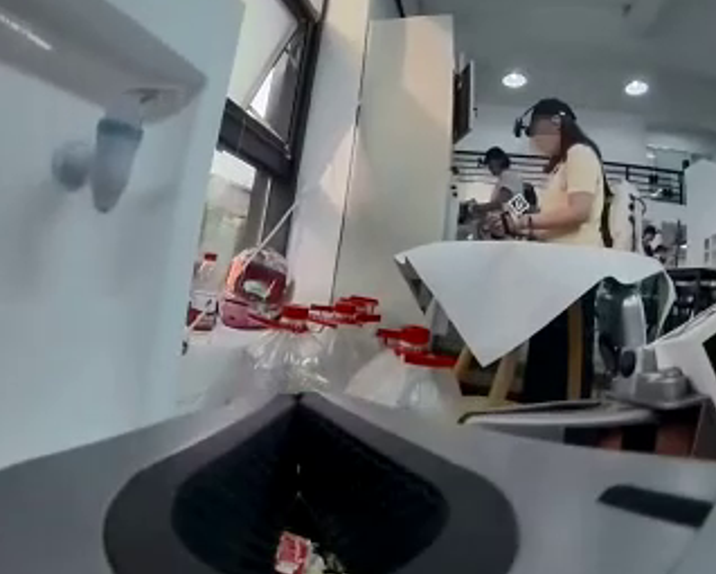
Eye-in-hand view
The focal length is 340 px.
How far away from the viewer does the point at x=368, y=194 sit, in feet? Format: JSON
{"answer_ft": 5}
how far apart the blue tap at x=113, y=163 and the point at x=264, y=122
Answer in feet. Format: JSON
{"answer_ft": 5}
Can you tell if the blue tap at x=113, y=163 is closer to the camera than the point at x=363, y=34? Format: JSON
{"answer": true}
